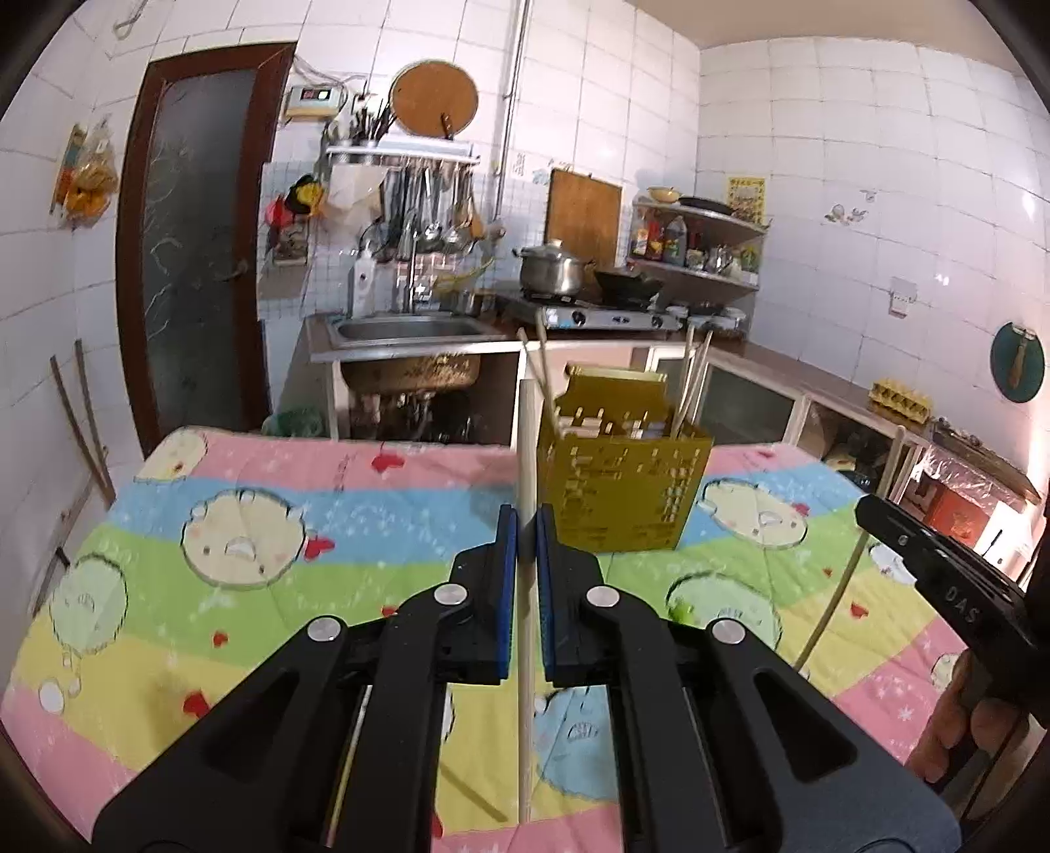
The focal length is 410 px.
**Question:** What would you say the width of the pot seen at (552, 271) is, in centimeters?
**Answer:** In reality, the pot seen at (552, 271) is 24.2 centimeters wide.

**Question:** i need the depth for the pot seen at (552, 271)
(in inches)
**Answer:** The distance between the lens and the pot seen at (552, 271) is 54.7 inches.

